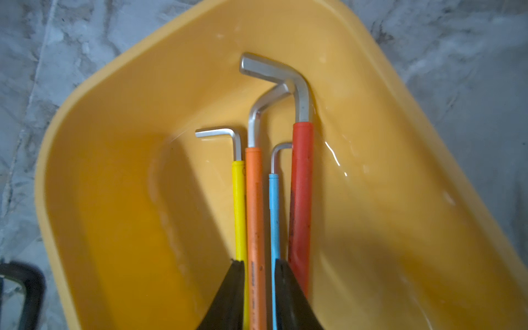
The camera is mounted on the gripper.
### Along the tool's pointing axis, how far past the tip is the orange-sleeved hex key located at x=279, y=92?
[A] 2.3 centimeters
[B] 11.4 centimeters
[C] 3.9 centimeters
[D] 6.7 centimeters
[D] 6.7 centimeters

### Would the tool's pointing direction hit within 5 centimeters of the orange-sleeved hex key located at x=279, y=92?
[A] No
[B] Yes
[A] No

### The shallow yellow-orange plastic storage box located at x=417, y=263 - right of the hand or not?
[A] No
[B] Yes
[B] Yes

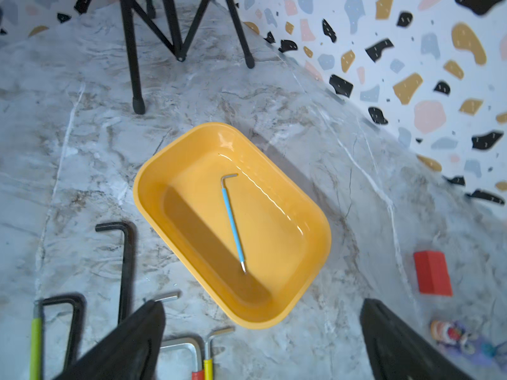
### Along the tool's pointing axis, how far past the tip is the hex key located at x=121, y=226?
[A] 6.0 centimeters
[B] 10.3 centimeters
[C] 17.7 centimeters
[C] 17.7 centimeters

### The hex key located at x=121, y=226 - right of the hand or not?
[A] No
[B] Yes
[A] No

